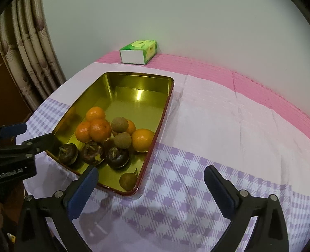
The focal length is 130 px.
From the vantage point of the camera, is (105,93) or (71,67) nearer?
(105,93)

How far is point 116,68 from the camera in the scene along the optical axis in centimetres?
39.5

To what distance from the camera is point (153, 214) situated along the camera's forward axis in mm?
141

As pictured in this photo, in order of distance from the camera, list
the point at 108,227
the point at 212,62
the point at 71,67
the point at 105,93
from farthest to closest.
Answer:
1. the point at 71,67
2. the point at 212,62
3. the point at 105,93
4. the point at 108,227

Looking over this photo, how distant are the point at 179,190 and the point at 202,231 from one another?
0.243 feet

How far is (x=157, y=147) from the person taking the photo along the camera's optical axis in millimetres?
206

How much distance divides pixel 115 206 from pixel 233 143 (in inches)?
9.09

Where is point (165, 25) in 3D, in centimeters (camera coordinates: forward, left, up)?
(36.9, -4.4, 38.3)

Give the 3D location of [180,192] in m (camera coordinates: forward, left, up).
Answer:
(0.160, -0.037, -0.094)

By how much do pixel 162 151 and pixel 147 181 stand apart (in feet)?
0.184

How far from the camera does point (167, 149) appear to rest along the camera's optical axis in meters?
0.205

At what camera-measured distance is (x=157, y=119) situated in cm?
24.3

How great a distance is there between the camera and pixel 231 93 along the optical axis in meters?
0.303

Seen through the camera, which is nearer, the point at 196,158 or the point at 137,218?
the point at 137,218

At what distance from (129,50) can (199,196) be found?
0.447 meters

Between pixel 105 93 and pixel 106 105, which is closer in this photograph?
pixel 106 105

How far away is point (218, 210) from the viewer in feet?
0.451

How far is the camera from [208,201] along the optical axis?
0.485 ft

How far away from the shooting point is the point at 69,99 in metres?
0.298

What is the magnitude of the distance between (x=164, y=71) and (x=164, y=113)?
0.234 metres

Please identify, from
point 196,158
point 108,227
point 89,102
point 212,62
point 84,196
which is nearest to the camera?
point 84,196

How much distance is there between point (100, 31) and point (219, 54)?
0.564 m

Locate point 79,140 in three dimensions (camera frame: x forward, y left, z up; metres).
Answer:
(0.189, 0.129, -0.024)
